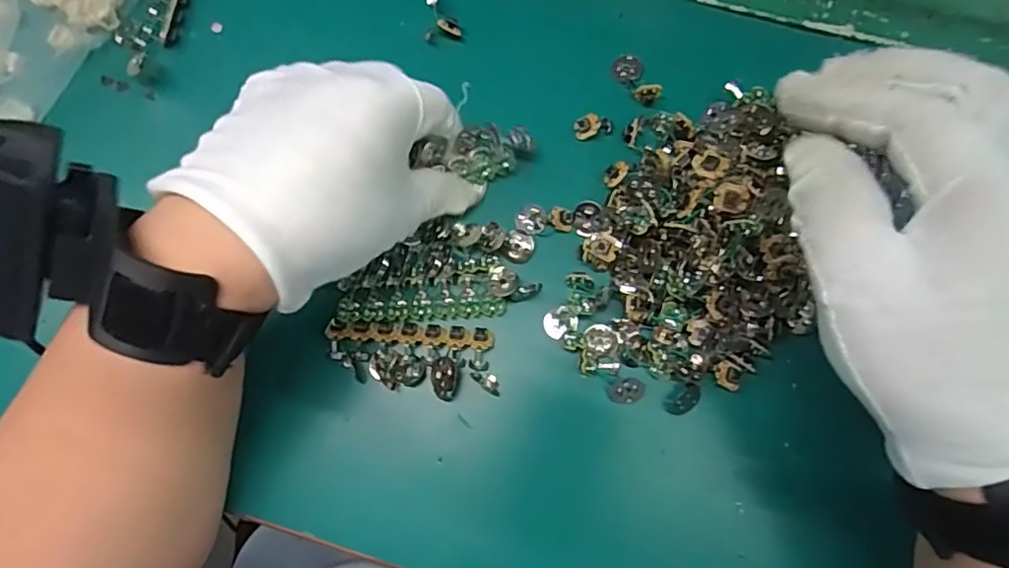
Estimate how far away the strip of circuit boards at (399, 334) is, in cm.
27.4
